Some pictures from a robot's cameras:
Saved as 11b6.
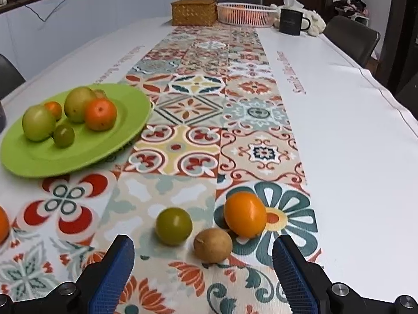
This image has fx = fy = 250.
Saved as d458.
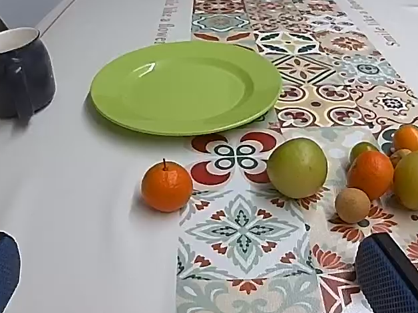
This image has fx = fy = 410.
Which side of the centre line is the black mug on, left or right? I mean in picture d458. Left.
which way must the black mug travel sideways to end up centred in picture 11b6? Left.
